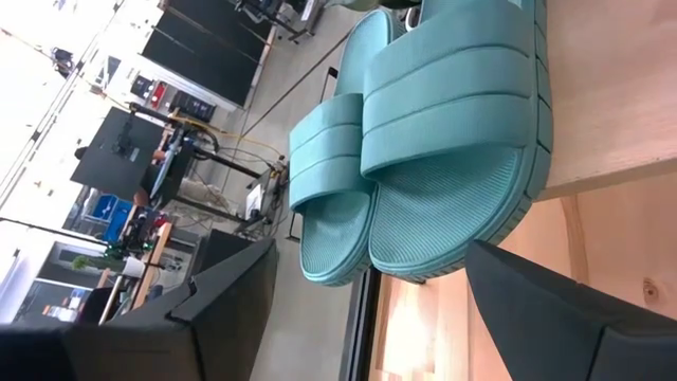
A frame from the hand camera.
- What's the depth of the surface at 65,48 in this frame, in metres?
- approximately 3.92 m
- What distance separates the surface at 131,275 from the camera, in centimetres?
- approximately 252 cm
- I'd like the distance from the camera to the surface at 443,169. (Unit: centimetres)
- approximately 19 cm
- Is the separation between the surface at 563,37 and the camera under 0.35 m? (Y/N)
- Y
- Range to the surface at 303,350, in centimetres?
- approximately 201 cm
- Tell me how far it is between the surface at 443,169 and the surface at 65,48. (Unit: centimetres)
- approximately 522 cm
